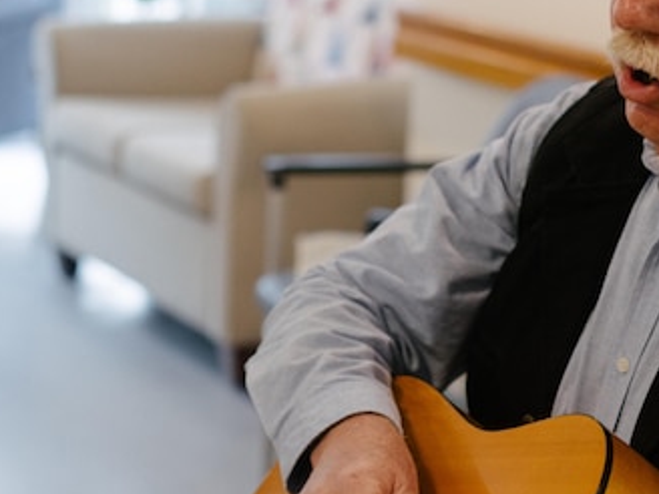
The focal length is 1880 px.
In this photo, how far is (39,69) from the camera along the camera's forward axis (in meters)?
5.25

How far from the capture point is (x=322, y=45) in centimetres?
492

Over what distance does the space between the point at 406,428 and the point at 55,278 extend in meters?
3.60

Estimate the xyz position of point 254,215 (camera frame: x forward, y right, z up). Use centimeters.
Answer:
(425, -17, 7)

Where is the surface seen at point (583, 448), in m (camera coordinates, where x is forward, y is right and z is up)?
(1.40, 0.19, -0.15)

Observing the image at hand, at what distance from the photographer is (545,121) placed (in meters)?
1.77

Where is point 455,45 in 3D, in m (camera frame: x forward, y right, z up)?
(3.71, 0.25, 0.40)

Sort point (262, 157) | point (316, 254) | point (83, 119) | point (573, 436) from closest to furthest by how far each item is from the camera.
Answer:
point (573, 436)
point (316, 254)
point (262, 157)
point (83, 119)

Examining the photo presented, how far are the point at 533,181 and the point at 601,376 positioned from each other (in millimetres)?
223

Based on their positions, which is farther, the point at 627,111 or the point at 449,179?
the point at 449,179

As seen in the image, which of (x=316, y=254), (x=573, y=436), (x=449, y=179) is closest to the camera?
(x=573, y=436)

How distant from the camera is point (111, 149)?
4807 millimetres

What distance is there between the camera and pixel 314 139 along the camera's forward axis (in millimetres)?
4206

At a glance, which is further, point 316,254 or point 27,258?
point 27,258

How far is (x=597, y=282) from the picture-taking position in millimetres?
1620

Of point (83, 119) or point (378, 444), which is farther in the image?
point (83, 119)

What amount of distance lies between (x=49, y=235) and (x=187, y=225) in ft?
2.81

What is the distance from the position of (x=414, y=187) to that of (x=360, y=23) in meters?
0.95

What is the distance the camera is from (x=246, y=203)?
423cm

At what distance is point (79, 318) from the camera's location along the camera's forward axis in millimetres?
4800

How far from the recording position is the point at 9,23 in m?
6.05

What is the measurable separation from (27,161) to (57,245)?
1592 mm

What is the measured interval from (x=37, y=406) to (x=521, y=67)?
1371mm
